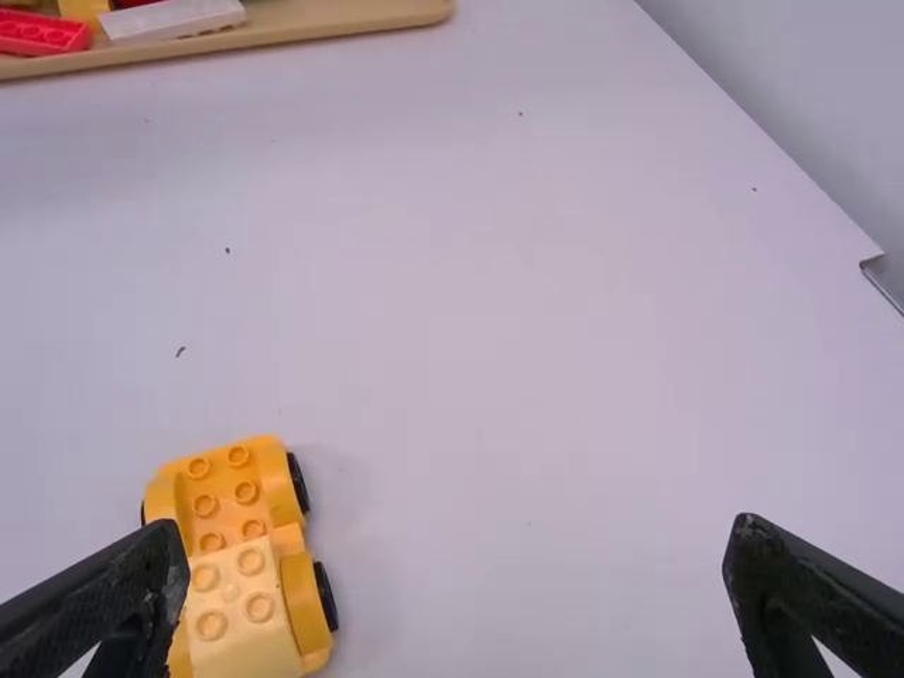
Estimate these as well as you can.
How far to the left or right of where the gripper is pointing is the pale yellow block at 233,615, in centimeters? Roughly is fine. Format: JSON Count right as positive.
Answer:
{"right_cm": -8}
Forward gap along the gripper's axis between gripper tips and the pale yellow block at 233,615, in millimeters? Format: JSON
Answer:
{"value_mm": 57}
